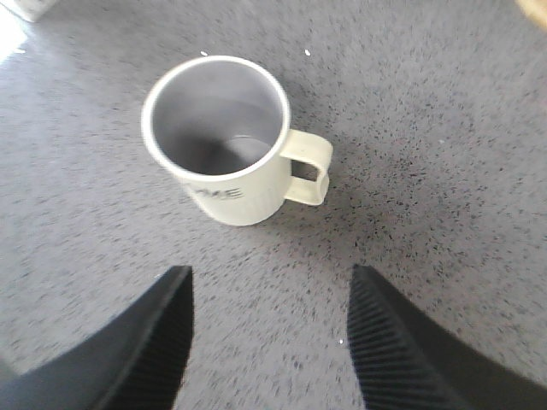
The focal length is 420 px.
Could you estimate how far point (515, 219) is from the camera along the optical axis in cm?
30.4

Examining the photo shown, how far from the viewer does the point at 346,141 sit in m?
0.34

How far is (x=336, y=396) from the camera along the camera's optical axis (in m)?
0.27

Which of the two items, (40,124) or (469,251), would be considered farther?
(40,124)

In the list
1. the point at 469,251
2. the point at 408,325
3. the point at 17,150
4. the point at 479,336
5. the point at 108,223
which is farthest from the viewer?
the point at 17,150

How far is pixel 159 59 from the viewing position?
379 millimetres

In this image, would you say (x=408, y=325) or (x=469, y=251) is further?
(x=469, y=251)

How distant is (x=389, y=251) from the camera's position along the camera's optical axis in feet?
1.00

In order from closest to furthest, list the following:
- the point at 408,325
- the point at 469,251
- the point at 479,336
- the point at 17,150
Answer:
1. the point at 408,325
2. the point at 479,336
3. the point at 469,251
4. the point at 17,150

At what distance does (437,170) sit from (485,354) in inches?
5.17

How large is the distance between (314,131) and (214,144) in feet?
0.27

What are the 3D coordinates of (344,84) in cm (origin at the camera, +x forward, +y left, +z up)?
(35.6, -6.3, 9.3)

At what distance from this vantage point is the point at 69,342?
0.30 metres

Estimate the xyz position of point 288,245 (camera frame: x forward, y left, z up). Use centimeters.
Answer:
(31.1, -1.3, -3.7)

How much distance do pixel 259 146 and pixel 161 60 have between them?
5.02 inches

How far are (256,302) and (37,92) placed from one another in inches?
10.66

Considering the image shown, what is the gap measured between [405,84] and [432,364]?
1.044 ft

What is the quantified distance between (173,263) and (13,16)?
295mm

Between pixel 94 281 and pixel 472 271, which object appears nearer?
pixel 472 271

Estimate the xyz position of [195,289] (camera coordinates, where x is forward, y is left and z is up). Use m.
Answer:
(0.305, 0.055, -0.069)

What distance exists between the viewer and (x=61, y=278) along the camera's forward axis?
318mm

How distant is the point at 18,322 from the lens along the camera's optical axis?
1.019ft

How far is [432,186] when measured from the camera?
1.044 feet
